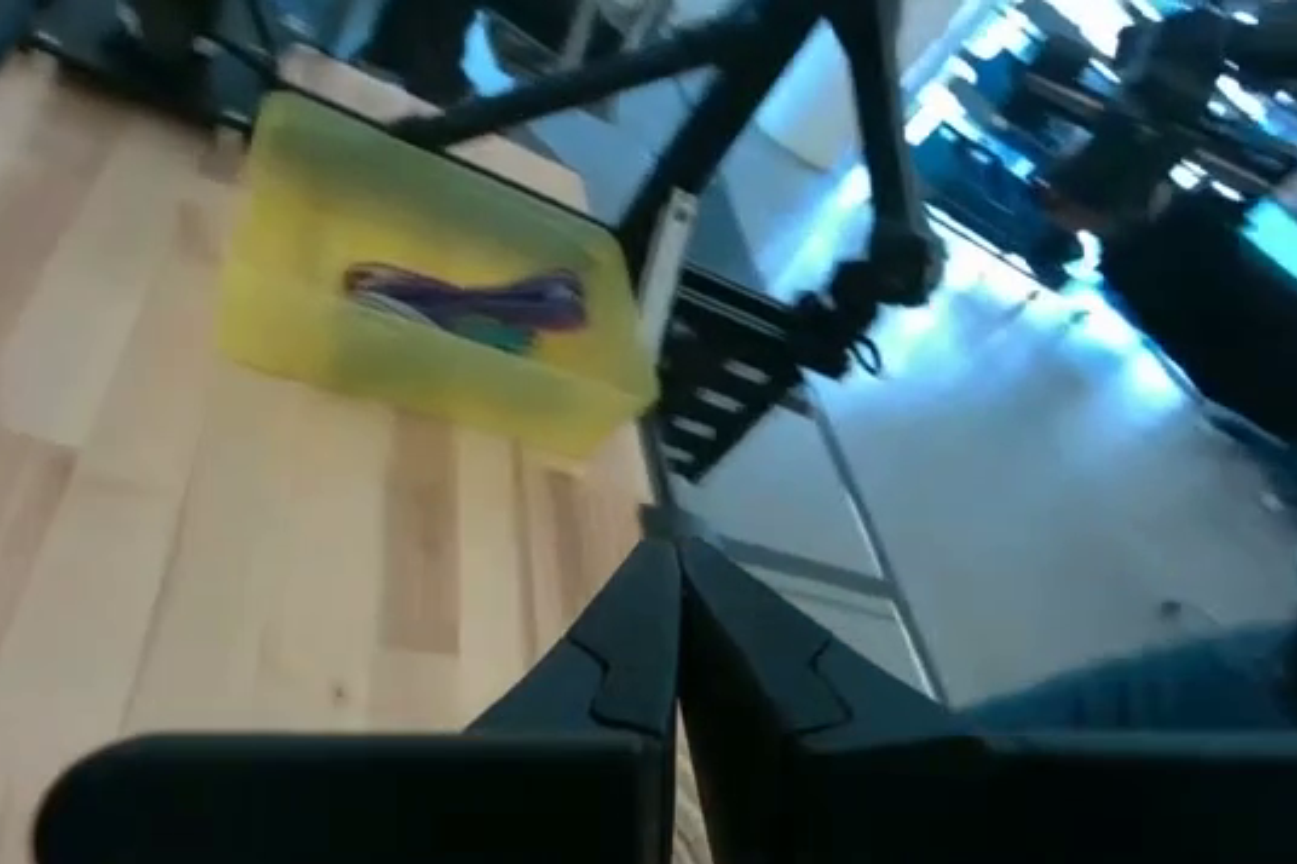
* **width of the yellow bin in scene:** 264 mm
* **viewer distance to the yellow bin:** 543 mm
